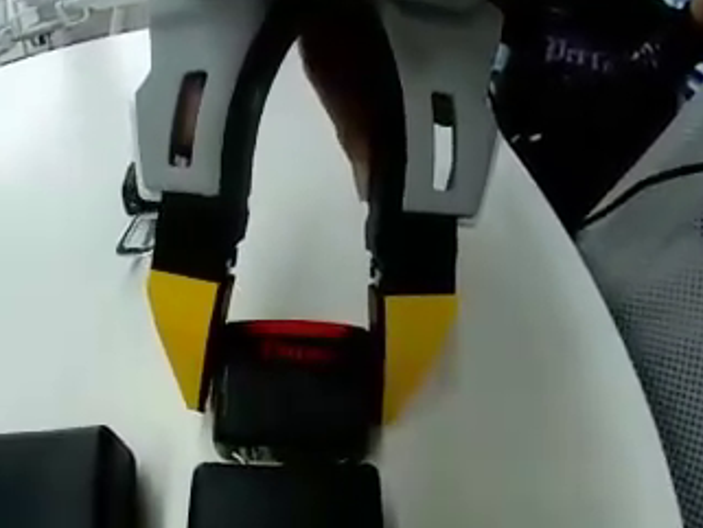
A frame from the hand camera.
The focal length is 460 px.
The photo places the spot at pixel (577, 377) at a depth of 18.1 cm.
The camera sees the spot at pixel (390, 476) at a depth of 13.9 cm.
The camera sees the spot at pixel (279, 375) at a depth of 13.6 cm.
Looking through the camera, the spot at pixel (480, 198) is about 13.5 cm away.
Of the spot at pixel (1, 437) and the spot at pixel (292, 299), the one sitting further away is the spot at pixel (292, 299).
